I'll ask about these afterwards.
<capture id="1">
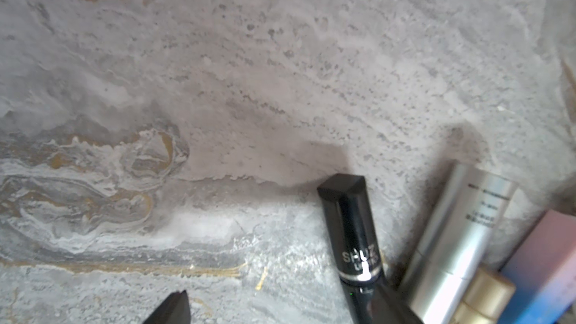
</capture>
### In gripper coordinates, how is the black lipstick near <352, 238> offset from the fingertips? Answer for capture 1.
29 mm right; 15 mm up; 14 mm forward

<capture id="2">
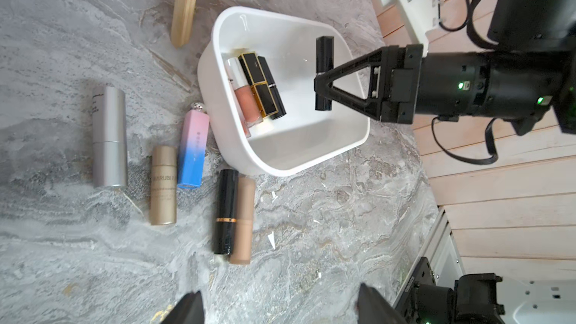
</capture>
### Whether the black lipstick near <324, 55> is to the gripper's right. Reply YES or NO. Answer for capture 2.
YES

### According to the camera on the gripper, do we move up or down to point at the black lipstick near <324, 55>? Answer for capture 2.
up

